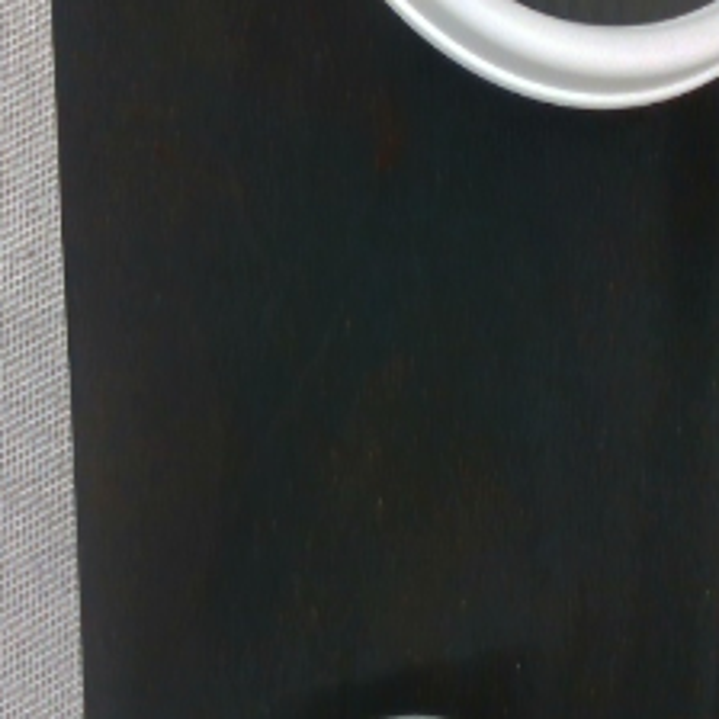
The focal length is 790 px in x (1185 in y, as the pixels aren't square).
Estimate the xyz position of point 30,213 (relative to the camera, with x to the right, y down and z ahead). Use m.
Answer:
(-0.126, -0.036, 0.295)

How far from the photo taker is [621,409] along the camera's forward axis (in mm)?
331

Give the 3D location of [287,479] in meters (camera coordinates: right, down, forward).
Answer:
(-0.033, 0.031, 0.306)

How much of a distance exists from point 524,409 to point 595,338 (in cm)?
3.7

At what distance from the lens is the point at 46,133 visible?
0.297 m

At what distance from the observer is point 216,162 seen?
0.307 meters

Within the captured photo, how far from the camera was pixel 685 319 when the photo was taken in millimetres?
338

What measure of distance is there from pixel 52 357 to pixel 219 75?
0.095m

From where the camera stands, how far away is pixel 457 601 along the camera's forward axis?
0.315 m

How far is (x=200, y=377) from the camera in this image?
11.89 inches

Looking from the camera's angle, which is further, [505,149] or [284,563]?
[505,149]

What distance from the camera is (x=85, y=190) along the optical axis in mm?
298

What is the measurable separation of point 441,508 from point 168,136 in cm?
14.4

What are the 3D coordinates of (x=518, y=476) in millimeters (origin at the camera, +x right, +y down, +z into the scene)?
(60, 32, 322)

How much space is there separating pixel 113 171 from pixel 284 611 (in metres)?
0.129

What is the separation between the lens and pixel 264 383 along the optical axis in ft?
1.005

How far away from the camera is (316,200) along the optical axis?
313mm

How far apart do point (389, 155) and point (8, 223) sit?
0.145 metres

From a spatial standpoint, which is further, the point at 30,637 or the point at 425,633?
the point at 425,633

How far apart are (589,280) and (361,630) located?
13.5 centimetres

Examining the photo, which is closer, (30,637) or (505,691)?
(30,637)
